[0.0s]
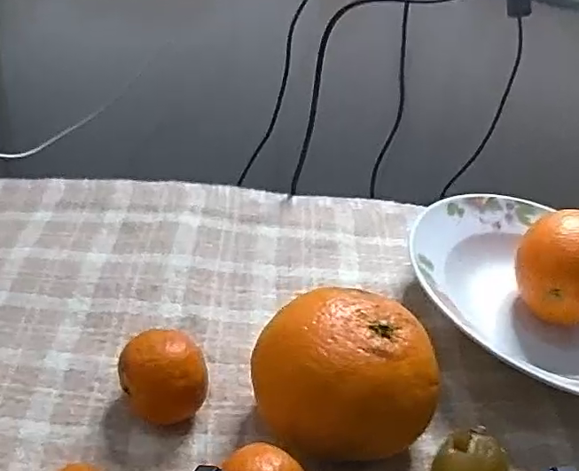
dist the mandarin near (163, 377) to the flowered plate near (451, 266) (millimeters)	180
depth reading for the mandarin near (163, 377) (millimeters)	201
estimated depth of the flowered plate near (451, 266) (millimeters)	305
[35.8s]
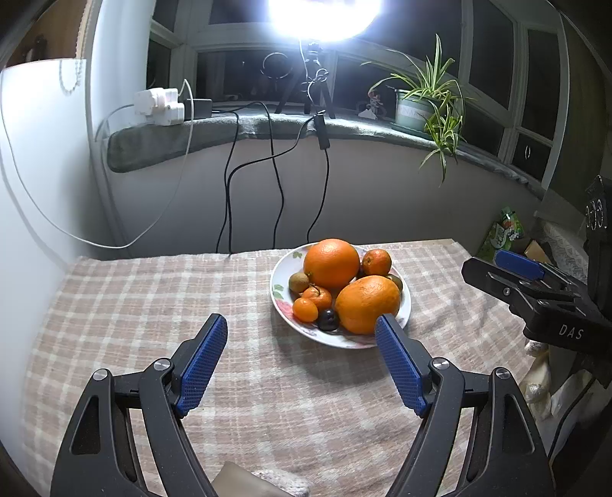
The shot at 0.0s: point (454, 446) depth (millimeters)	193
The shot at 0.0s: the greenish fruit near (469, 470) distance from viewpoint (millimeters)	183
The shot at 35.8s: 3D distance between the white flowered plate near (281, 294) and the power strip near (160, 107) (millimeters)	379
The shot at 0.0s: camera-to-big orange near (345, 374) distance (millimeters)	183
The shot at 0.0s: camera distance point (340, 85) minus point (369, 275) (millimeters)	172
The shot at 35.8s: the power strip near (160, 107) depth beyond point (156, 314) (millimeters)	45
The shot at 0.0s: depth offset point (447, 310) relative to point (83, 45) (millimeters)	-213
